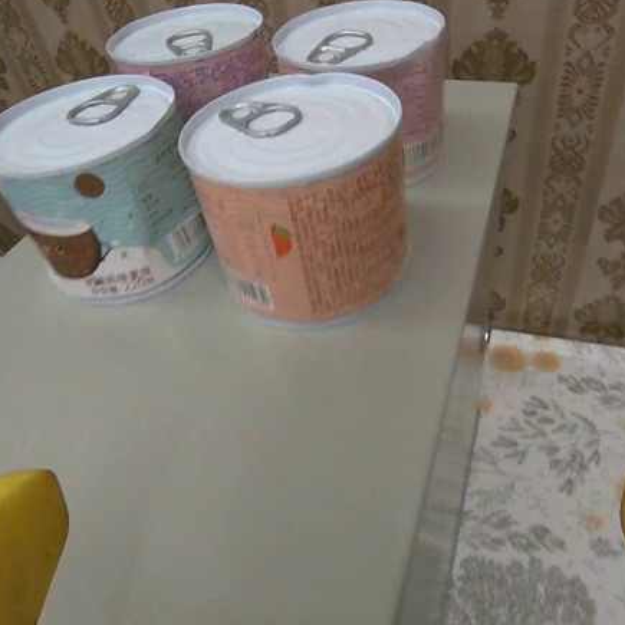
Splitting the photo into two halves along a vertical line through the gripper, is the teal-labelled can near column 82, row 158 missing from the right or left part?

right

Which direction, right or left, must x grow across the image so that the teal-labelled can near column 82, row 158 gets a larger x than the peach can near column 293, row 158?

left

